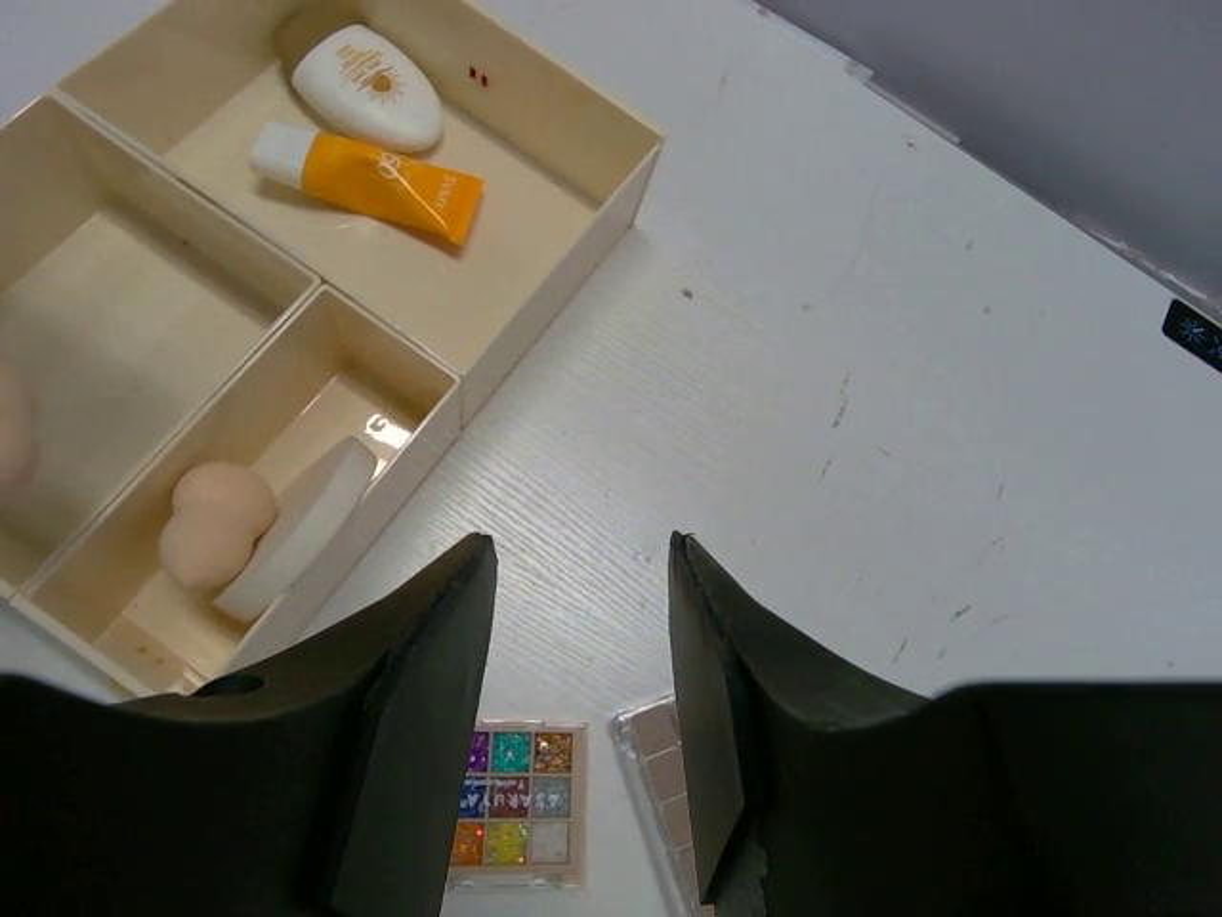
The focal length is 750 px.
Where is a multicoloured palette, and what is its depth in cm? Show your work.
Pixel: (520, 835)
Edges: (517, 883), (520, 722)
Size in pixels = √((520 - 517)² + (883 - 722)²) = 161 px
Actual size ≈ 6.8 cm
Depth = focal length × actual size / size in pixels = 750 × 6.8 / 161 = 31.7 cm
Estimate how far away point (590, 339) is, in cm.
41.4
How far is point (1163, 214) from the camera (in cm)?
50.2
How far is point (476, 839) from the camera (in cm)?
32.8
